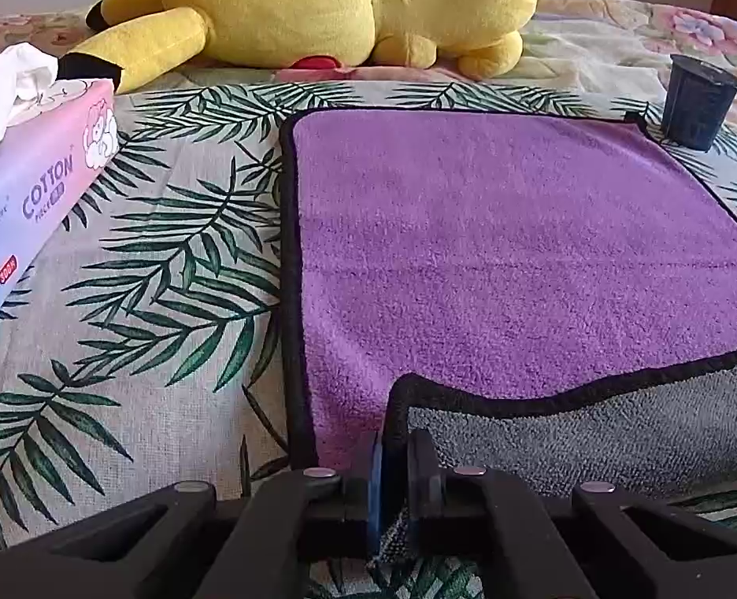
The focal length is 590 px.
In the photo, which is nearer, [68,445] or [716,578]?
[716,578]

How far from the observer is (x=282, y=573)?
0.228ft

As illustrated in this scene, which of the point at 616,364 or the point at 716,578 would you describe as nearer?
the point at 716,578

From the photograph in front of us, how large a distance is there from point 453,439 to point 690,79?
14.88 inches

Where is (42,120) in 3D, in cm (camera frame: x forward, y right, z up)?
(25.3, -16.5, 9.0)

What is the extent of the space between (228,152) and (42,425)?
8.19 inches

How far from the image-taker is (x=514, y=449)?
169mm

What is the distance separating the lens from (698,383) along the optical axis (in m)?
0.20

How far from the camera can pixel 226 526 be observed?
0.09 metres

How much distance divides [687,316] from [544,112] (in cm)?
23.9

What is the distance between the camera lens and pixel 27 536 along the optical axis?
0.14 metres

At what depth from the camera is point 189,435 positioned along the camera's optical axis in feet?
0.60

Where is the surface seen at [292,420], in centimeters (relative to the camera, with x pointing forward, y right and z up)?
(18.9, -2.5, -4.0)

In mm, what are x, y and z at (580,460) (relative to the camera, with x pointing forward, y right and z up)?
(169, 65, -50)

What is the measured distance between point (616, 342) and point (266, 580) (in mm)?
200

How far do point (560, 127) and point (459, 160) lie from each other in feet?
0.36

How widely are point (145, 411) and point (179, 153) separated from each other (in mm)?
195

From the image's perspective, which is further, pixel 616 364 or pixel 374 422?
pixel 616 364

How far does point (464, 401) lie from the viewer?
182mm

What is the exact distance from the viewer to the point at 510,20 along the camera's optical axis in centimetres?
52.5

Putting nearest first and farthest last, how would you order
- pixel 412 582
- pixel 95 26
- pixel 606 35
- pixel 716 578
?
pixel 716 578, pixel 412 582, pixel 95 26, pixel 606 35

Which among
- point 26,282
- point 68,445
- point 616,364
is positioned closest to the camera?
point 68,445

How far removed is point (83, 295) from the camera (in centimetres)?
23.6
